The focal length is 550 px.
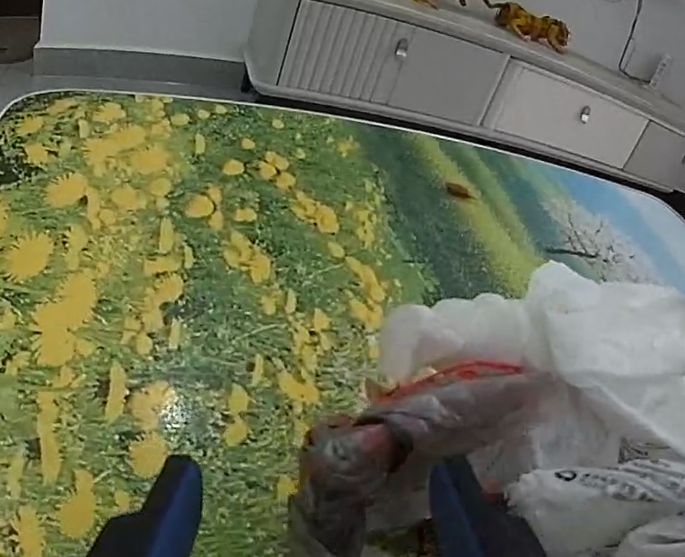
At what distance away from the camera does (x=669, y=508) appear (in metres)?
0.096

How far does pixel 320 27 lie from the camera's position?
119.1 centimetres

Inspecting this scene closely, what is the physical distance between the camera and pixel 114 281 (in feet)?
0.671

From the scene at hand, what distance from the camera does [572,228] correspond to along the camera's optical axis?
36.3 centimetres

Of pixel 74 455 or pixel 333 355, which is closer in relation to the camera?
pixel 74 455

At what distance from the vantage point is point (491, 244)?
30.8cm

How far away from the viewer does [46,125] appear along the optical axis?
0.279 m

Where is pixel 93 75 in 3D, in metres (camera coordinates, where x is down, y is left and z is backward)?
(-0.599, 0.704, -1.399)

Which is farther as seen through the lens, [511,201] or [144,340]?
[511,201]

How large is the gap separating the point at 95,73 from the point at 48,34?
192 millimetres

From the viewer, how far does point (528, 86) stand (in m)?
1.427

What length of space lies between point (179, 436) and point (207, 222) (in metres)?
0.115

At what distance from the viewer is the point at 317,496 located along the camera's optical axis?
11.5cm

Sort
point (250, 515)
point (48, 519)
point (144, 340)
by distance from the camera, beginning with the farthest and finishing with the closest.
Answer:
point (144, 340), point (250, 515), point (48, 519)

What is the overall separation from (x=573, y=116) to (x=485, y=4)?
0.424 metres

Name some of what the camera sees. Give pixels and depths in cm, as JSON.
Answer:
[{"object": "grey wrapper", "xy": [345, 490], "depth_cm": 11.4}]

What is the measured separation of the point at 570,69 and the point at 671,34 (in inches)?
29.24

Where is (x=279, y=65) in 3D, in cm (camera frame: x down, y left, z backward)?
(-50.9, 14.4, -123.9)
